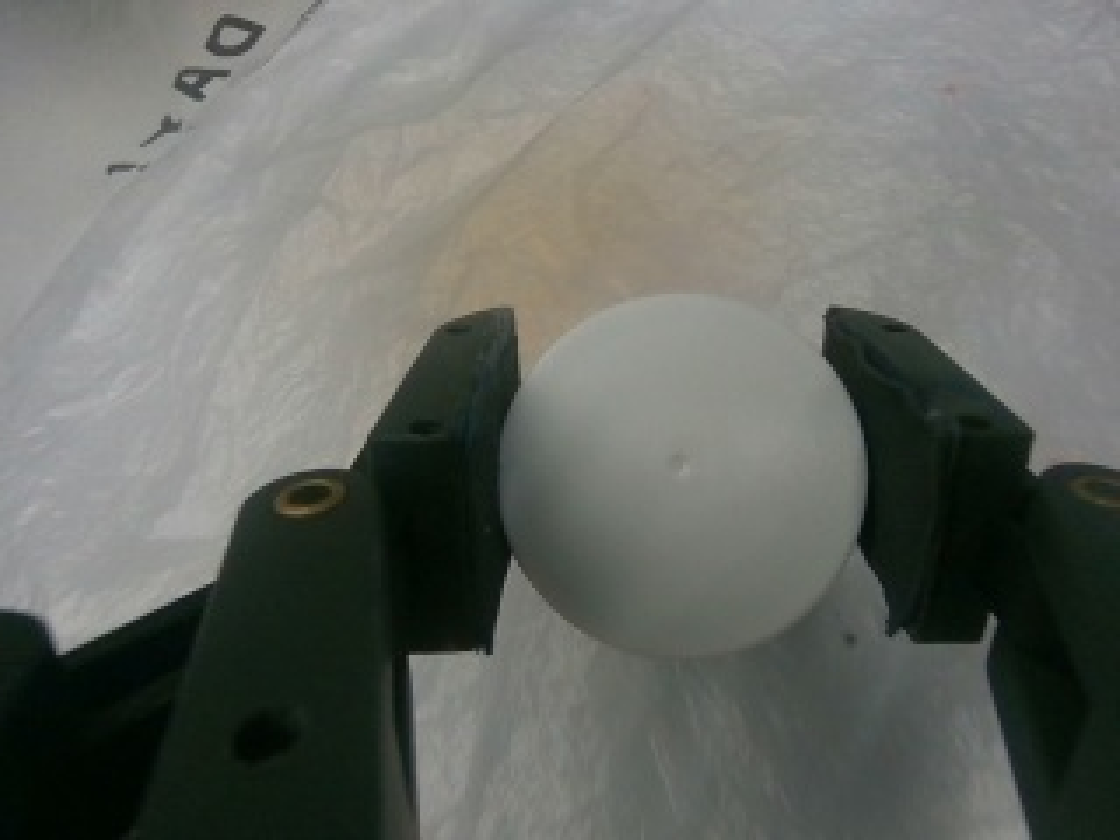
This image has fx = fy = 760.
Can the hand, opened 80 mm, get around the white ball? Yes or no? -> Yes.
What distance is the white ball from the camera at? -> 75 mm.
